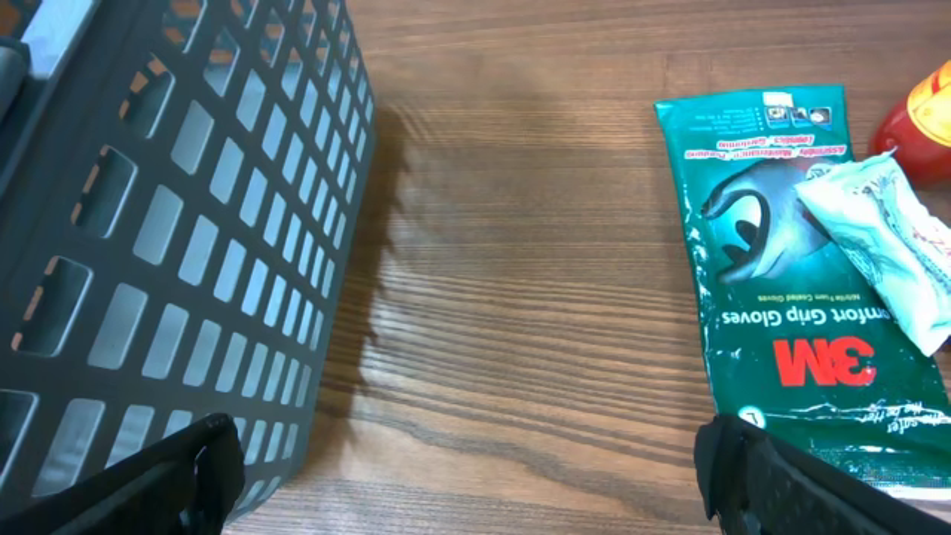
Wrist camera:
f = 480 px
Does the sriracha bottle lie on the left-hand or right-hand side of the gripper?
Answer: Right.
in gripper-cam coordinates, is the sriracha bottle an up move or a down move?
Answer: Up.
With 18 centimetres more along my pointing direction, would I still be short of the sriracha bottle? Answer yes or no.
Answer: Yes.
